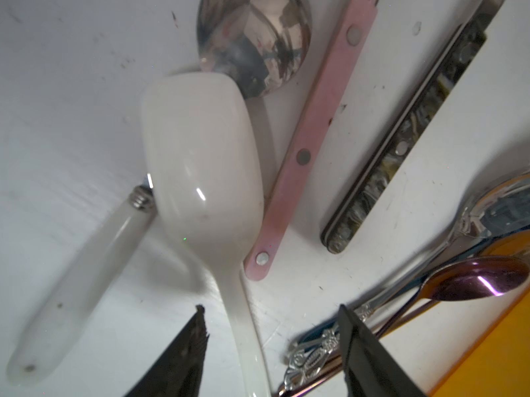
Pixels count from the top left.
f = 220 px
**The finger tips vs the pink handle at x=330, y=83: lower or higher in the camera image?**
The finger tips are lower in the camera image.

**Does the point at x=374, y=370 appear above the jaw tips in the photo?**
No.

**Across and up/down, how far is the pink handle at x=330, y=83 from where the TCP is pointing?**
Go 2.3cm to the right and 8.5cm up.

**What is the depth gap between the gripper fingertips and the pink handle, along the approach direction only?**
3.6cm from the fingertips.

